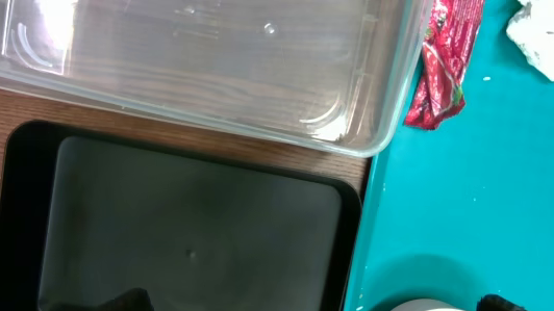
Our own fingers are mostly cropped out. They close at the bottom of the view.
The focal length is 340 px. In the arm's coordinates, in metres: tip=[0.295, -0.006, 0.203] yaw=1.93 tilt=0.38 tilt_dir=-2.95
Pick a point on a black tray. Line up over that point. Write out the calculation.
Black tray: at (191, 239)
Going straight down, the gripper lands at: (297, 207)
Error right in the image ≈ -0.095 m
Error up in the image ≈ -0.029 m
Image right, in the arm's axes = (cos(yaw), sin(yaw)) = (cos(1.93), sin(1.93)) = (-0.352, 0.936)
Image up, in the arm's axes = (-sin(yaw), cos(yaw)) = (-0.936, -0.352)
Move = error right × image right + error up × image up = -0.095 × (-0.352, 0.936) + (-0.029) × (-0.936, -0.352) = (0.061, -0.079) m
Goal = tip + move = (0.295, -0.006) + (0.061, -0.079) = (0.356, -0.085) m
Distance to move = √(0.061² + (-0.079)²) = 0.100 m
Already lined up (within 0.02 m)? 0.100 ≥ 0.02, so no
